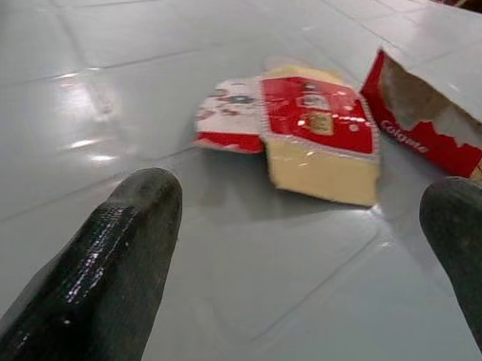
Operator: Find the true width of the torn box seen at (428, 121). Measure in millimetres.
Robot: 42 millimeters
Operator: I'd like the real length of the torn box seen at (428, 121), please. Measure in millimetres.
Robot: 100 millimeters
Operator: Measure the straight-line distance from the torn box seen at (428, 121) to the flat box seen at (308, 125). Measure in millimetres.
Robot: 81 millimeters
